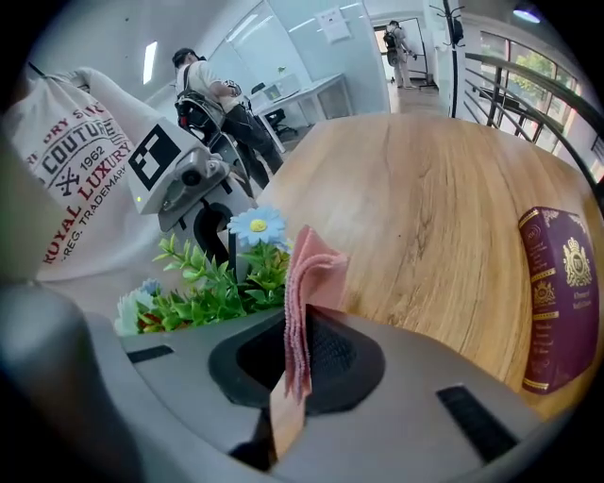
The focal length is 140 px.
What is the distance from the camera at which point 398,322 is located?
0.131 meters

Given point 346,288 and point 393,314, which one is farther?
point 346,288

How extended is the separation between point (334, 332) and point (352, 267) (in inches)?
4.98

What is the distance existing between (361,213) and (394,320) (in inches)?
6.14

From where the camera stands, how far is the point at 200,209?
0.136 m

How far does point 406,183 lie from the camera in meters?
0.202

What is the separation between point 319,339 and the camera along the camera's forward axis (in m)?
0.080

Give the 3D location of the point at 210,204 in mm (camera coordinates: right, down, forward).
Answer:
(-100, -36, 137)

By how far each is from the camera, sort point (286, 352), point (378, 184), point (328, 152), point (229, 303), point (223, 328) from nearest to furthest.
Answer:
point (223, 328)
point (286, 352)
point (229, 303)
point (378, 184)
point (328, 152)

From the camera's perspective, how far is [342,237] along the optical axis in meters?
0.212

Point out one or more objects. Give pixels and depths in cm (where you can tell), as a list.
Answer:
- folded pink cloth (307,274): 9.7 cm
- blue daisy (257,226)

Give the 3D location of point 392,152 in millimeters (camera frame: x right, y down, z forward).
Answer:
(187, -178, 246)

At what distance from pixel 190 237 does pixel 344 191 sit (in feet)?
0.812

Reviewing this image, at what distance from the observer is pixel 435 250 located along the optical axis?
144mm

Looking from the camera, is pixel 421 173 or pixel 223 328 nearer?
pixel 223 328

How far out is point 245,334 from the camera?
62mm

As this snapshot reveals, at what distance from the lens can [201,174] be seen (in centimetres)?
12.3

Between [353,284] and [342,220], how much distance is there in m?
0.102
